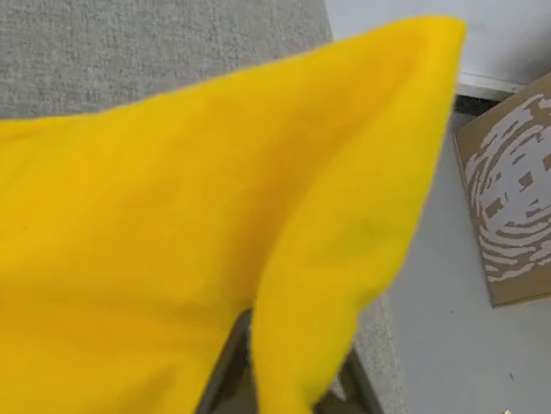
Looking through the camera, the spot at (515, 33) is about 63.4 cm away.
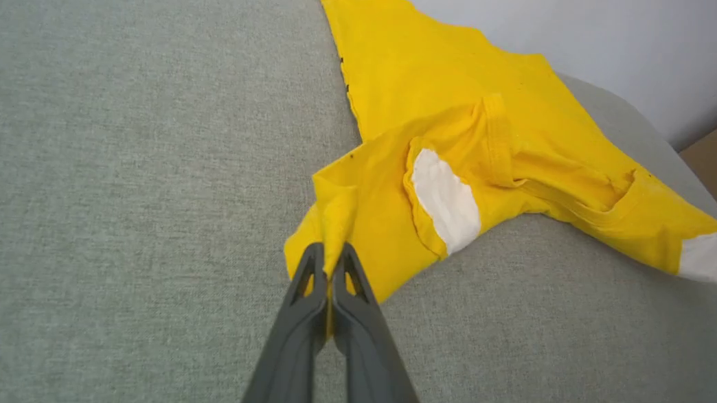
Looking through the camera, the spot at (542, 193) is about 27.1 cm away.
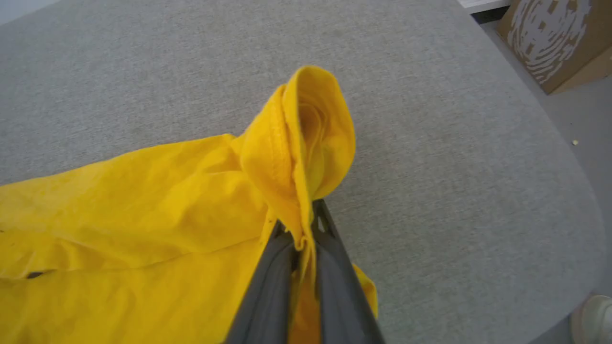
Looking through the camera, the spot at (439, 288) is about 14.1 cm away.
